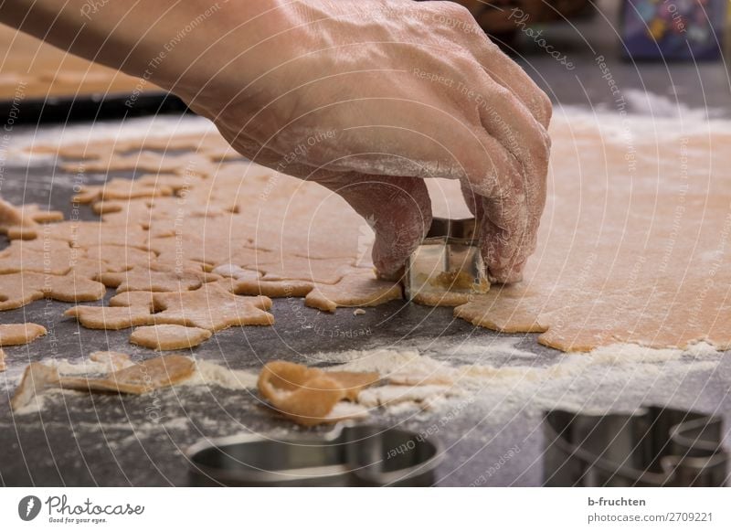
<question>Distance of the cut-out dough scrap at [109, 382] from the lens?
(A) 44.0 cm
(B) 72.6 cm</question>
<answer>(A) 44.0 cm</answer>
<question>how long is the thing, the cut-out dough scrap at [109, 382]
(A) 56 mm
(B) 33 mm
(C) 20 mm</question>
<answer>(A) 56 mm</answer>
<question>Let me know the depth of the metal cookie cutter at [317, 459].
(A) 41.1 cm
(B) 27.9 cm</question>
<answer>(A) 41.1 cm</answer>
